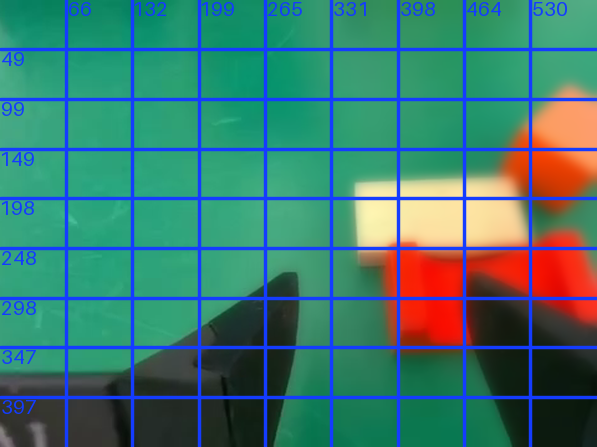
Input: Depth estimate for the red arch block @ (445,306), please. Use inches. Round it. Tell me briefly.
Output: Maybe 5in.
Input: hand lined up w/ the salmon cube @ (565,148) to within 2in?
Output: nope
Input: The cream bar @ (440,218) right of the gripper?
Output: yep
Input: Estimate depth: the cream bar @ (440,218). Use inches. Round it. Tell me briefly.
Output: Looks like 6in.
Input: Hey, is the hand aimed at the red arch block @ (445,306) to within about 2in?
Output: yep
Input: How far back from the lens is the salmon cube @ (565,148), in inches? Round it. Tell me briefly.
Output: I'd say 5in.
